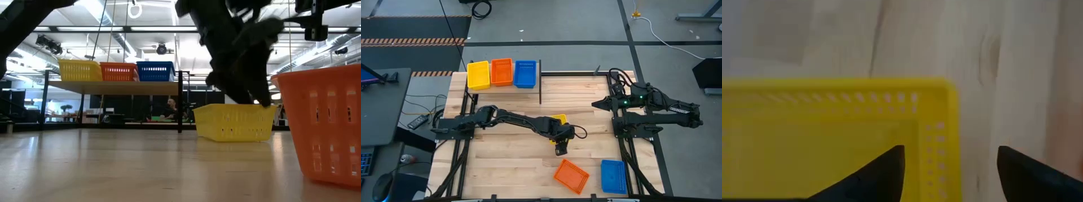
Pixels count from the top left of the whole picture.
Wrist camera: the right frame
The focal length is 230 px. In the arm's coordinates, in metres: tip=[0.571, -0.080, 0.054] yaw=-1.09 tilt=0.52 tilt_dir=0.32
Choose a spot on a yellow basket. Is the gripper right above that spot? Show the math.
Yellow basket: pixel (813, 137)
Spot straight below the gripper: (943, 156)
Gap right in the image: about -0.088 m
Gap up in the image: about 0.013 m
Image right, in the arm's axes = (cos(yaw), sin(yaw)) = (cos(-1.09), sin(-1.09)) = (0.462, -0.887)
Image up, in the arm's axes = (-sin(yaw), cos(yaw)) = (0.887, 0.462)
Move = gap right * image right + gap up * image up = -0.088 * (0.462, -0.887) + 0.013 * (0.887, 0.462) = (-0.029, 0.084) m
New position = tip + move = (0.571, -0.080) + (-0.029, 0.084) = (0.542, 0.004) m
Length of the move = sqrt((-0.029)^2 + 0.084^2) = 0.089 m
Lined up (within 0.02 m)? 0.089 >= 0.02, so no
